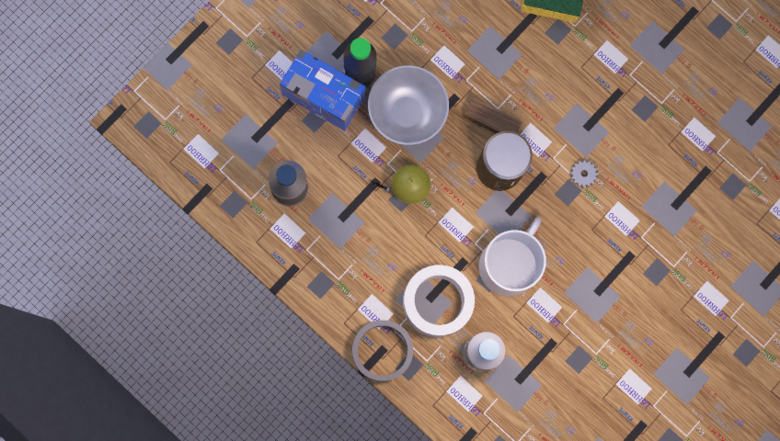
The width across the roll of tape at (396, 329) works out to 0.09 m.
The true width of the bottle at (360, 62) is 0.05 m.
